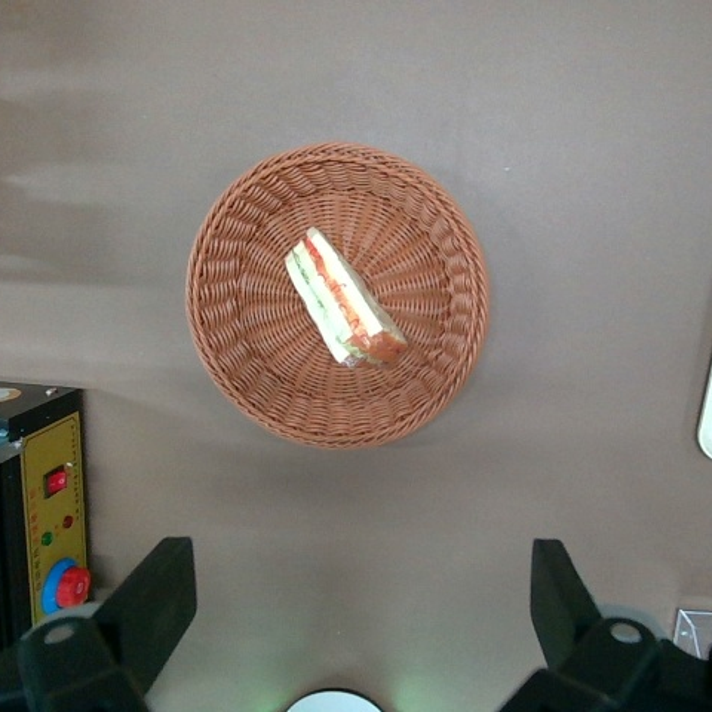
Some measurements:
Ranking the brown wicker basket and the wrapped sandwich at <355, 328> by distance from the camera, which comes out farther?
the brown wicker basket
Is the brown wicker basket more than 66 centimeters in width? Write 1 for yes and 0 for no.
0
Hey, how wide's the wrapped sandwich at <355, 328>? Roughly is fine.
about 6 centimeters
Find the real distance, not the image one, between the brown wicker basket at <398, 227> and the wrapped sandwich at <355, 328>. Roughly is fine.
about 14 centimeters
